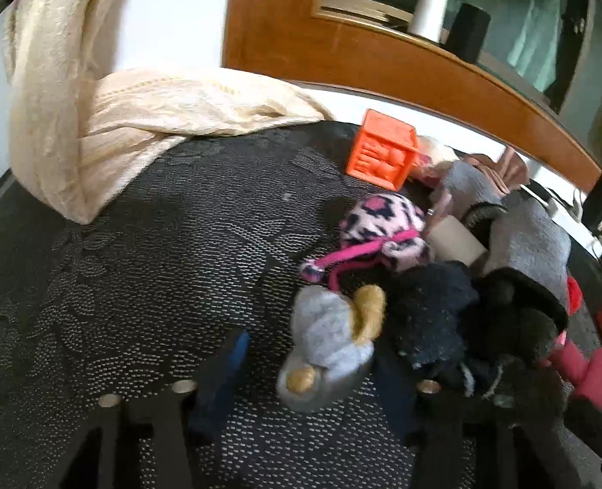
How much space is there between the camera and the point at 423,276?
0.351 feet

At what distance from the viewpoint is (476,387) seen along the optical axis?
3.94 inches

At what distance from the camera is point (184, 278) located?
145mm

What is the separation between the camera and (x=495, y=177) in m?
0.244

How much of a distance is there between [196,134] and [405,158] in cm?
20.6

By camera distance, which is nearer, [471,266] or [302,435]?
[302,435]

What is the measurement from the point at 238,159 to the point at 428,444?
0.817 feet

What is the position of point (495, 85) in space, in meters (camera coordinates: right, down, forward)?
(0.334, -0.288, 0.309)

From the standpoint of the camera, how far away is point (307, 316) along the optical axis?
100 millimetres

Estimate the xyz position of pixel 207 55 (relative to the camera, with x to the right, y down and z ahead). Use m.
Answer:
(-0.127, -0.261, 0.281)

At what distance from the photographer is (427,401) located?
0.064m

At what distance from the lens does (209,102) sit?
25.0 cm

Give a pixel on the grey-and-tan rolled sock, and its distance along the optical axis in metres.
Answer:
[329, 346], 0.089 metres

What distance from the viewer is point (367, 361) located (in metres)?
0.091

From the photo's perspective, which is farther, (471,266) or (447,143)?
(447,143)

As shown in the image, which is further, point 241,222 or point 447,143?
point 447,143

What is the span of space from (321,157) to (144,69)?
24.7 cm

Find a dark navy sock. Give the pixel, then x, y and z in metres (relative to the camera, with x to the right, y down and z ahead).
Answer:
[433,308], at (0.054, 0.025, 0.098)

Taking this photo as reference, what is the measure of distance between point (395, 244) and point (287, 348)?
83 mm
